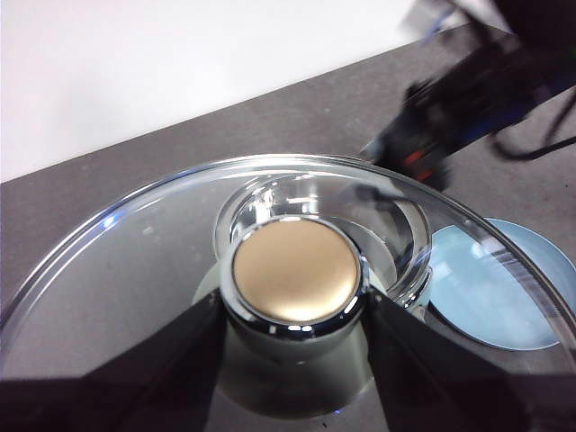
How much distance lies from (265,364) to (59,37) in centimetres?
69.9

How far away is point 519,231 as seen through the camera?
1.906 feet

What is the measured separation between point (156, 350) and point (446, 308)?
0.485 m

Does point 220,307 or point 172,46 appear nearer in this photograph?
point 220,307

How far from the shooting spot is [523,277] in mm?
181

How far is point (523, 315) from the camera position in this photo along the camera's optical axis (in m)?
0.504

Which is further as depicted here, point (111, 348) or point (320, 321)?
point (111, 348)

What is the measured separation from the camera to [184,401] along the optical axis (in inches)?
3.67

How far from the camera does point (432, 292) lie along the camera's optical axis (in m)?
0.529

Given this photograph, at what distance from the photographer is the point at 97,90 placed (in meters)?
0.708

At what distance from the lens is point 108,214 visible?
0.193 meters

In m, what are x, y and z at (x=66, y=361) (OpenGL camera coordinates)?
(-0.273, -0.173, -0.491)

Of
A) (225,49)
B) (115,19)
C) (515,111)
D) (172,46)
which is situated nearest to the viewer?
(515,111)

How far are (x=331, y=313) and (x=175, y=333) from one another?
38 millimetres

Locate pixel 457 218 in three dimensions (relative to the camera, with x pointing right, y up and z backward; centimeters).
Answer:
(8.1, -0.1, -20.3)

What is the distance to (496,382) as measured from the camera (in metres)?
0.061

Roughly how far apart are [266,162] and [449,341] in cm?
14.2
